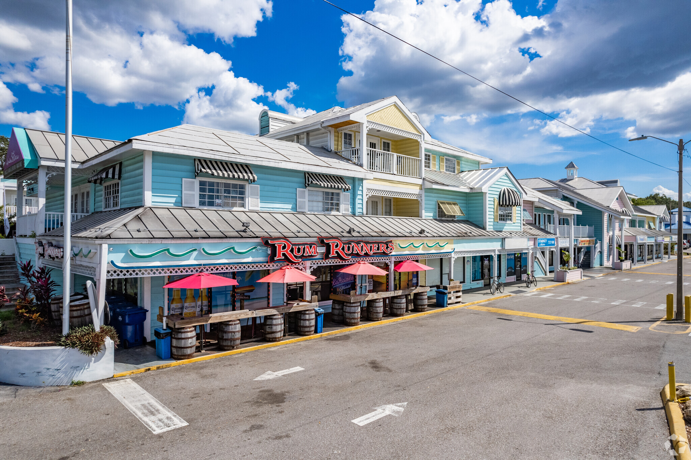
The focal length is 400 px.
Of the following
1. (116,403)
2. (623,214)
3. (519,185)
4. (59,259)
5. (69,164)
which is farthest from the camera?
(623,214)

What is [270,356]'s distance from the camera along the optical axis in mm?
11969

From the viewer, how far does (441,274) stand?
24.4 meters

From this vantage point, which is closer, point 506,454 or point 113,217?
point 506,454

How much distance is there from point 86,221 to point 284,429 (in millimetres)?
12841

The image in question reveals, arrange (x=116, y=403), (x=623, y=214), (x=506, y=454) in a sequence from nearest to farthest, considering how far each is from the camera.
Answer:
(x=506, y=454) → (x=116, y=403) → (x=623, y=214)

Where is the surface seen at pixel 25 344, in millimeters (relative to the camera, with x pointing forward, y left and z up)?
(10102, 8062, -2877)

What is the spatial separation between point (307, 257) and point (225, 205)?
12.6 feet

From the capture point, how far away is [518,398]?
8789 mm

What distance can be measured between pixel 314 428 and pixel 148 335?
816cm

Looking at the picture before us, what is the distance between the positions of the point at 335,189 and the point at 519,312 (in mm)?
10393

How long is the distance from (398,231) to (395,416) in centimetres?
1179

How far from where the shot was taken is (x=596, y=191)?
44844mm

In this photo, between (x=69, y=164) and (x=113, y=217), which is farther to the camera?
(x=113, y=217)

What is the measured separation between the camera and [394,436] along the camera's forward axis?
7.15 metres

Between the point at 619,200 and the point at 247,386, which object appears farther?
the point at 619,200

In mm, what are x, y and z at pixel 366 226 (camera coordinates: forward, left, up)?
(18391, -983, 178)

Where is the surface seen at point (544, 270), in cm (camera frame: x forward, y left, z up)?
(3378, -1676, -340)

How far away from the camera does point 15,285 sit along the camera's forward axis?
1733 centimetres

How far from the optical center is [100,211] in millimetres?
16906

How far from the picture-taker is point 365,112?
20234 mm

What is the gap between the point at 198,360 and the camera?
11.6 metres

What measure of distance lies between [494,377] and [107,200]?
15.8 m
